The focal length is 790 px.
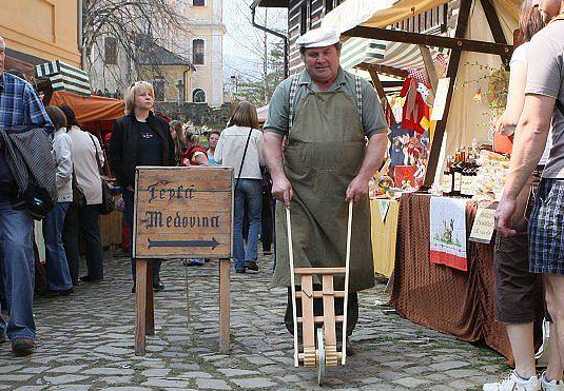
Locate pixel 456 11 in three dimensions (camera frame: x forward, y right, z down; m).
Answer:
(8.84, 1.98, -2.08)

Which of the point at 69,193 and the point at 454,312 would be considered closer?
the point at 454,312

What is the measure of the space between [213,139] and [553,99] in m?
10.6

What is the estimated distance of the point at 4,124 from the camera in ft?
16.1

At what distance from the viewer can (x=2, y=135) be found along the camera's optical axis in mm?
4774

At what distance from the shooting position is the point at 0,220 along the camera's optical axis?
496cm

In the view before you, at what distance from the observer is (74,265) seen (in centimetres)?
800

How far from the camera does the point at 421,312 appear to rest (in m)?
5.84

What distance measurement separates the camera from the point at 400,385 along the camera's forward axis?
4248 mm

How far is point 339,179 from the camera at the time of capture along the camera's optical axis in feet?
14.9

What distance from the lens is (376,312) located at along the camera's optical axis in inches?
251

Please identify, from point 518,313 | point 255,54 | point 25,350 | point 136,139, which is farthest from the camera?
point 255,54

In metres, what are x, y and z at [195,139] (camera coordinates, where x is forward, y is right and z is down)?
(14.88, -1.63, -1.06)

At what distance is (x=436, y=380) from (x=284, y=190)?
4.39 ft

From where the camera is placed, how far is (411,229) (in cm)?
605

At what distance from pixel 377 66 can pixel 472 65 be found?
1.60m

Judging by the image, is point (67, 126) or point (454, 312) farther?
point (67, 126)

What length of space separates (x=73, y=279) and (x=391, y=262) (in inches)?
128

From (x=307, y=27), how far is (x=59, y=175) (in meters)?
12.5

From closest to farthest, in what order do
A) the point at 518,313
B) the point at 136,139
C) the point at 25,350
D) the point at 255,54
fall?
the point at 518,313, the point at 25,350, the point at 136,139, the point at 255,54

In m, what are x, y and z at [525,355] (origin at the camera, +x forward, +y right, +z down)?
(4.01, 1.23, 0.81)

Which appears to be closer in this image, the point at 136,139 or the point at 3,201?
the point at 3,201

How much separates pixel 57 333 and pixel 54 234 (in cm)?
189
